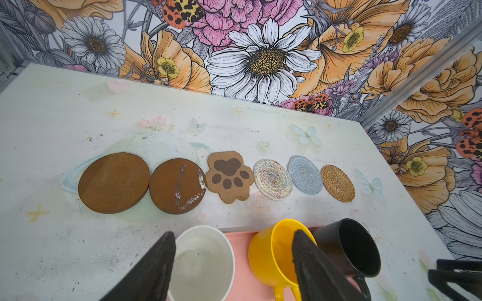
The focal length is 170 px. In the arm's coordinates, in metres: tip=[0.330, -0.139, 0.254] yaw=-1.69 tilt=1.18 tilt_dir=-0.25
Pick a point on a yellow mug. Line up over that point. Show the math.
Yellow mug: pixel (271, 255)
Spot straight below the gripper: (188, 278)
Offset right in the image ≈ 0.098 m
Offset up in the image ≈ 0.019 m
Image right, in the arm's axes = (cos(yaw), sin(yaw)) = (cos(-1.69), sin(-1.69)) = (-0.119, -0.993)
Image up, in the arm's axes = (-sin(yaw), cos(yaw)) = (0.993, -0.119)
Move = offset right * image right + offset up * image up = 0.098 * (-0.119, -0.993) + 0.019 * (0.993, -0.119) = (0.007, -0.100) m
Target = tip + move = (0.330, -0.139) + (0.007, -0.100) = (0.337, -0.239) m
Distance to move = sqrt(0.007^2 + (-0.100)^2) = 0.100 m
Lined up before moving (within 0.02 m)? 0.100 >= 0.02, so no
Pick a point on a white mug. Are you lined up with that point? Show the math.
White mug: pixel (203, 262)
Spot straight below the gripper: (188, 278)
Offset right in the image ≈ 0.022 m
Offset up in the image ≈ 0.020 m
Image right, in the arm's axes = (cos(yaw), sin(yaw)) = (cos(-1.69), sin(-1.69)) = (-0.119, -0.993)
Image up, in the arm's axes = (-sin(yaw), cos(yaw)) = (0.993, -0.119)
Move = offset right * image right + offset up * image up = 0.022 * (-0.119, -0.993) + 0.020 * (0.993, -0.119) = (0.017, -0.024) m
Target = tip + move = (0.330, -0.139) + (0.017, -0.024) = (0.347, -0.163) m
Distance to move = sqrt(0.017^2 + (-0.024)^2) = 0.029 m
Lined up (within 0.02 m)? 0.029 >= 0.02, so no
